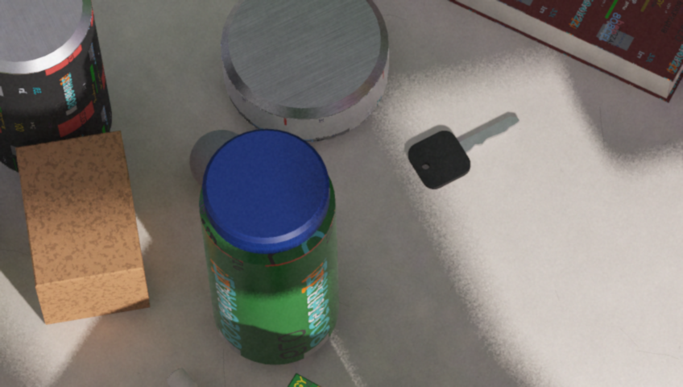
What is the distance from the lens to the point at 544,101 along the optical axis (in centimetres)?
147.2

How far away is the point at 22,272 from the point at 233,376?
0.395 ft

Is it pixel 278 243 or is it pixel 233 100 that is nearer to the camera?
pixel 278 243

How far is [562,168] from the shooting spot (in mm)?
1455

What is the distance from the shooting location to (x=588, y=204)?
1447 millimetres

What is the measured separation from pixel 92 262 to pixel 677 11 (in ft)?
1.08

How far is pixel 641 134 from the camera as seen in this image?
1.46 metres

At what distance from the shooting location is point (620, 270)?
1431 mm

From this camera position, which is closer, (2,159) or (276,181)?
(276,181)

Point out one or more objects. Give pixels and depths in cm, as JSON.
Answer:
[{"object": "key", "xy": [450, 154], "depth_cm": 145.6}, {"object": "box", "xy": [82, 227], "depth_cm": 139.1}]

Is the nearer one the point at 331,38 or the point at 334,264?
the point at 334,264

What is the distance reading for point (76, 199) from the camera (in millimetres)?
1398

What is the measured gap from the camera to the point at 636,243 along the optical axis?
1437 millimetres

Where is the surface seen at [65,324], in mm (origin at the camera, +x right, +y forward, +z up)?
(-137, 1422, -65)

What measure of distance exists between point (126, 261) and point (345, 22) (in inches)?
6.85

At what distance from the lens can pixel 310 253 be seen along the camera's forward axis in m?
1.30

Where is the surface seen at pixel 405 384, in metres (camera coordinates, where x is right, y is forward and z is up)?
(0.031, 1.406, -0.094)

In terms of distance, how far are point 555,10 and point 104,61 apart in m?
0.23
